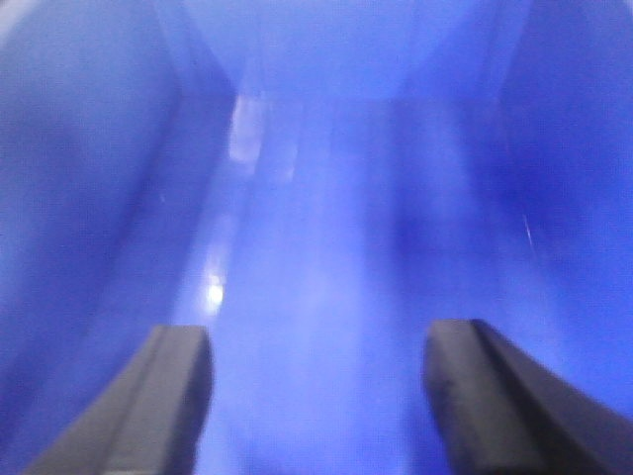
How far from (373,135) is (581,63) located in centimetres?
18.4

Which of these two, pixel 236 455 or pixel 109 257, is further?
pixel 109 257

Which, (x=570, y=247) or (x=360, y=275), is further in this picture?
(x=360, y=275)

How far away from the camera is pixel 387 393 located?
30.1cm

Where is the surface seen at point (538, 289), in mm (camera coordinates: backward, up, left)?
(-345, -47, -155)

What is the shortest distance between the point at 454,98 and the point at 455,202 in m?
0.13

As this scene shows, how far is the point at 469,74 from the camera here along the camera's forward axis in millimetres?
455

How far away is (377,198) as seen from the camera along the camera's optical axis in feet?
1.33

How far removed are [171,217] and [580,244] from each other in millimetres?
294

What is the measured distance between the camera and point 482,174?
420 mm

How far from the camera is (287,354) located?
12.54 inches

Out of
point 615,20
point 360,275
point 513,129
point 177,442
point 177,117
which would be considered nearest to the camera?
point 177,442

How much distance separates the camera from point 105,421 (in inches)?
3.11

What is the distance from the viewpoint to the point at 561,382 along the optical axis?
8.5 centimetres

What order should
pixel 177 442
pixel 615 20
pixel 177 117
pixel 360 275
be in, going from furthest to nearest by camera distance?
pixel 177 117
pixel 360 275
pixel 615 20
pixel 177 442

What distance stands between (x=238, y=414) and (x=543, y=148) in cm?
28.1

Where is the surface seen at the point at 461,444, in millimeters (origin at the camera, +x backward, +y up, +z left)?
(-84, -38, -25)

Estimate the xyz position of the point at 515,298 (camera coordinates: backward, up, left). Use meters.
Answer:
(-0.342, -0.053, -0.138)

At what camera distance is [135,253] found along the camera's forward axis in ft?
1.23

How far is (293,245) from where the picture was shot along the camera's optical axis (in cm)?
37.7

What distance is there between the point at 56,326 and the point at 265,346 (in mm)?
128

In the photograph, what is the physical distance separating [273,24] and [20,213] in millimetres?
267

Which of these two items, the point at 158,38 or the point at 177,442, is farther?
the point at 158,38
